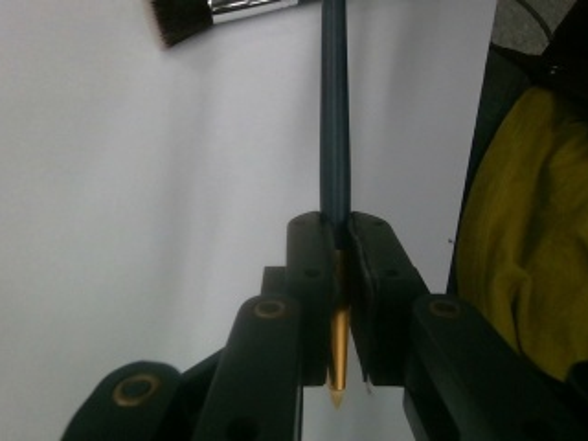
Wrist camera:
- true distance the spot at (x=39, y=26) to the spot at (x=271, y=168): 13.2 cm.
- distance the spot at (x=566, y=225) to the spot at (x=76, y=146): 28.7 cm.
- the spot at (x=76, y=146) distance from lens: 18.4 cm.
- camera depth of the spot at (x=30, y=120): 18.4 cm.
